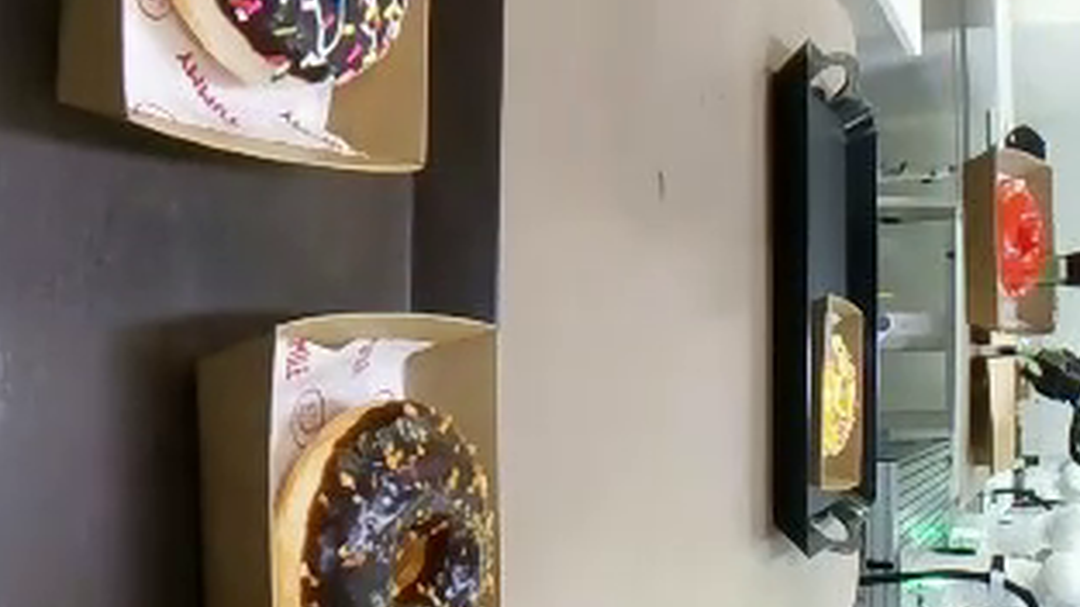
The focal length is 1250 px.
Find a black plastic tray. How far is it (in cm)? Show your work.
Pixel: (809, 239)
Edges: (824, 56), (824, 550)
Size in the image = 550 - 56 = 494 px
True size ~ 40.3 cm
Distance = focal length * true size / size in the image = 1250 * 40.3 / 494 = 102.0 cm
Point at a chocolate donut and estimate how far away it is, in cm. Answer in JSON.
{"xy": [388, 501], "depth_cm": 34.8}
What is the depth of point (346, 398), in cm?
37.3
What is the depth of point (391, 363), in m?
0.394
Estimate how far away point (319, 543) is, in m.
0.330
